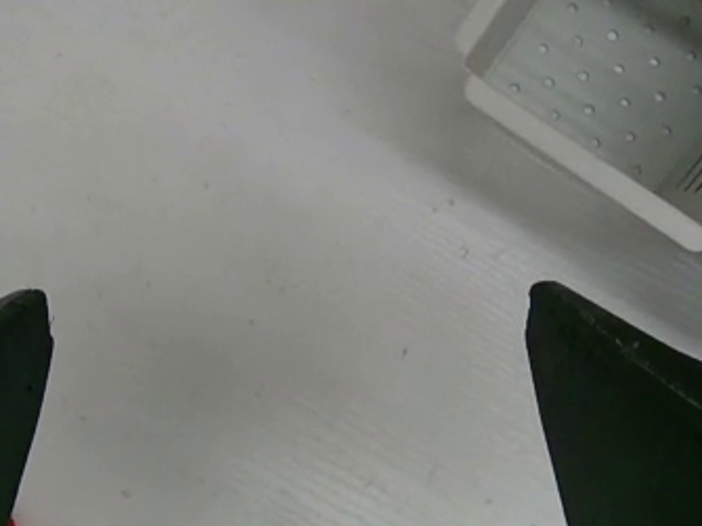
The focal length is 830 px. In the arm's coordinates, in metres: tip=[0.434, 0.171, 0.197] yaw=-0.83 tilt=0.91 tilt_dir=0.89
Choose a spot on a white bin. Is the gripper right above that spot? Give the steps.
White bin: at (696, 3)
Spot straight below the gripper: (388, 255)
Error right in the image ≈ 0.109 m
Error up in the image ≈ 0.086 m
Image right, in the arm's axes = (cos(yaw), sin(yaw)) = (cos(-0.83), sin(-0.83)) = (0.675, -0.738)
Image up, in the arm's axes = (-sin(yaw), cos(yaw)) = (0.738, 0.675)
Move = error right × image right + error up × image up = 0.109 × (0.675, -0.738) + 0.086 × (0.738, 0.675) = (0.137, -0.022) m
Target = tip + move = (0.434, 0.171) + (0.137, -0.022) = (0.571, 0.149) m
Distance to move = √(0.137² + (-0.022)²) = 0.139 m
Lined up (within 0.02 m)? 0.139 ≥ 0.02, so no
